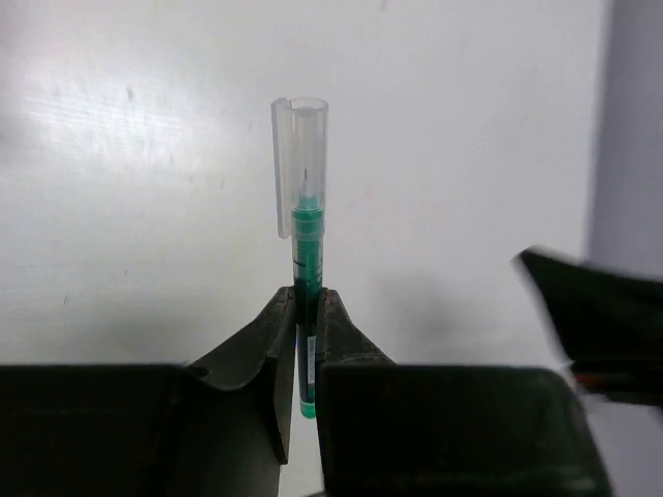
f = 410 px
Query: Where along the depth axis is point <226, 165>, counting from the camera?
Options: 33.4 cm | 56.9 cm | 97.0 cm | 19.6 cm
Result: 33.4 cm
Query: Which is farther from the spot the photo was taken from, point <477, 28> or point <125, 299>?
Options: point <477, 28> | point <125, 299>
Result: point <477, 28>
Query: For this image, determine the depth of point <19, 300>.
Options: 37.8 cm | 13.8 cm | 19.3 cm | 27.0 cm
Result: 27.0 cm
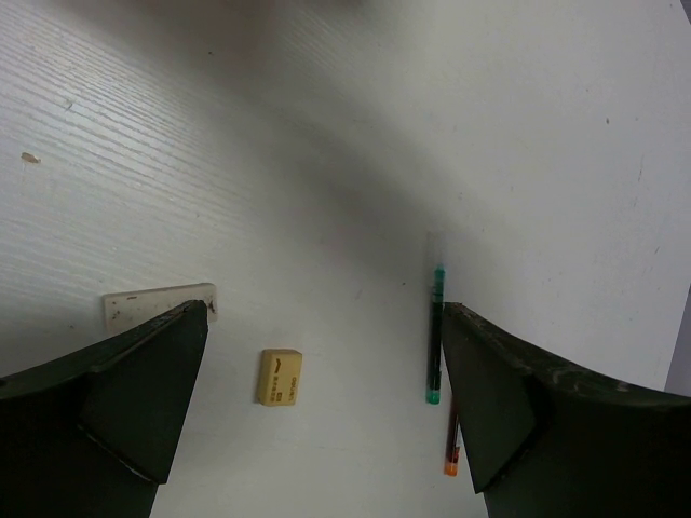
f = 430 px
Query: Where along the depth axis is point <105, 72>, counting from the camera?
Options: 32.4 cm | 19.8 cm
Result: 19.8 cm
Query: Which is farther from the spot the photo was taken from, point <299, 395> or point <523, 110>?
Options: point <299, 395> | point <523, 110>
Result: point <523, 110>
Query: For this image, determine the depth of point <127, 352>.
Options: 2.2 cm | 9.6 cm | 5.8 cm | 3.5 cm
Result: 9.6 cm
